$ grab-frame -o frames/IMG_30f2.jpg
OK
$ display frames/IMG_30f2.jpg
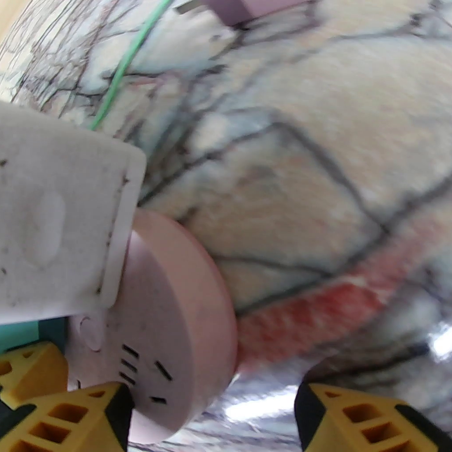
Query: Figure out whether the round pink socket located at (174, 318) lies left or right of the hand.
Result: left
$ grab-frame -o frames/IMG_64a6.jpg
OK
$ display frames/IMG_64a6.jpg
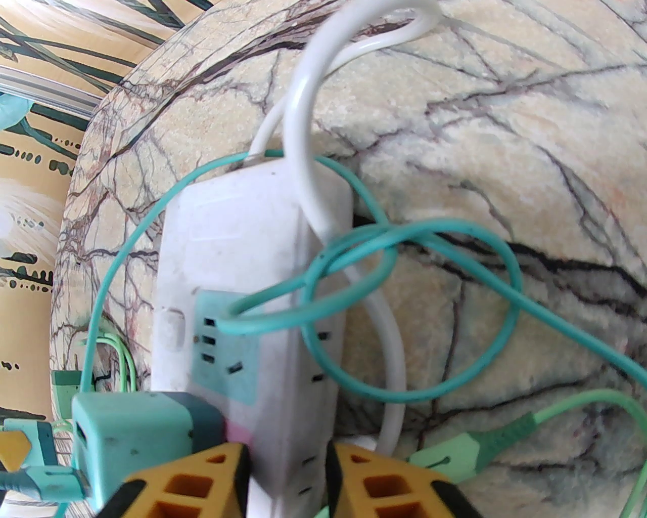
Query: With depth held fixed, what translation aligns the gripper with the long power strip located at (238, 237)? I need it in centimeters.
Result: 1.9 left; 4.3 up
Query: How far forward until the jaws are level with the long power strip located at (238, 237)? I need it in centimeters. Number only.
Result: 4.1
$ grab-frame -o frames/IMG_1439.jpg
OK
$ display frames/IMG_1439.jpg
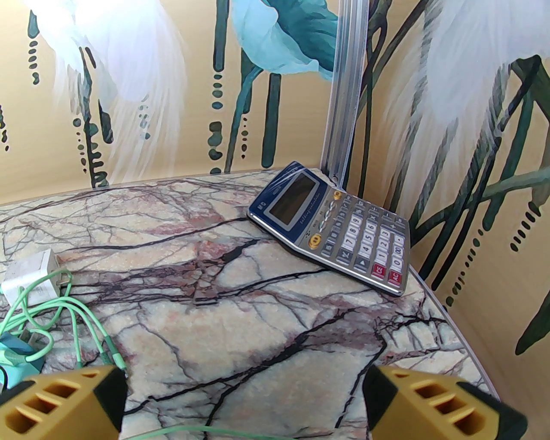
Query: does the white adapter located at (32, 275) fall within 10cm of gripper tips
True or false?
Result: false
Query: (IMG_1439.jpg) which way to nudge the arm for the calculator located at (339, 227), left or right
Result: right
